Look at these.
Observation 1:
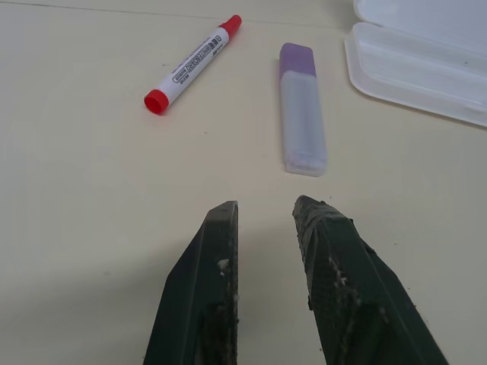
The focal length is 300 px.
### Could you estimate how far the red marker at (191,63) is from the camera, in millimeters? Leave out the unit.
205

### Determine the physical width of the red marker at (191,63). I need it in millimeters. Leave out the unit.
14

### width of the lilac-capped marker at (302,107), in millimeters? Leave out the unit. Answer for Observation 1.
28

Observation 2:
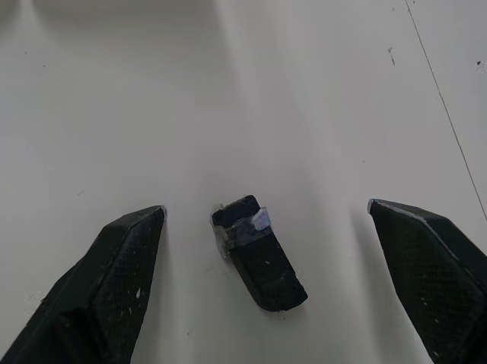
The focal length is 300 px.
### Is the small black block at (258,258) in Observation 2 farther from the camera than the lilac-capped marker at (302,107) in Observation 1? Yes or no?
No

